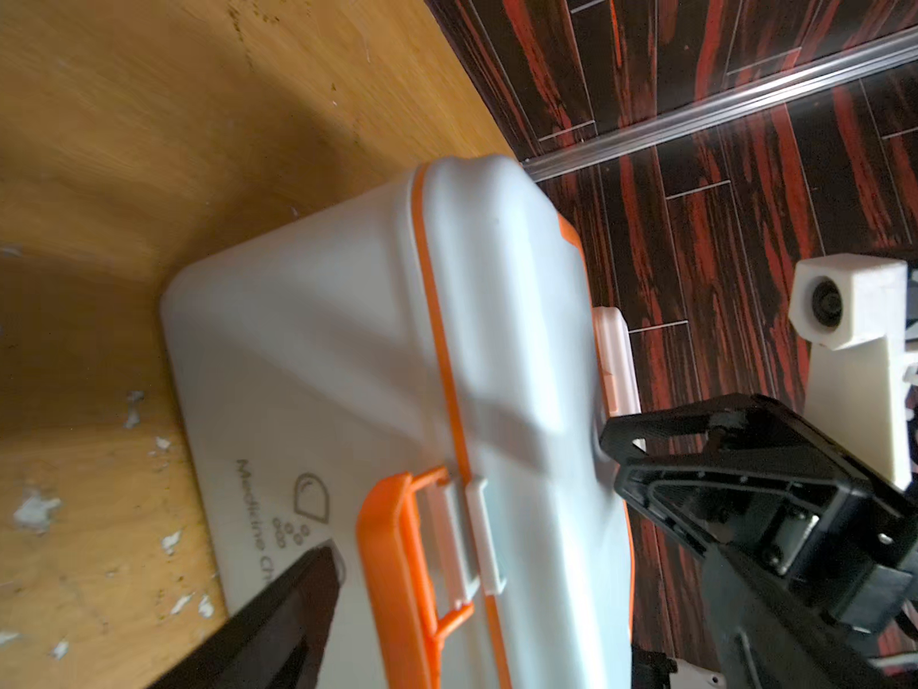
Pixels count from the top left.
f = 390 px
Question: How should I move — left/right, up/down — so the gripper aims at the orange handle seen at column 379, row 534 (cm)?
Answer: 3.1 cm left, then 1.1 cm up.

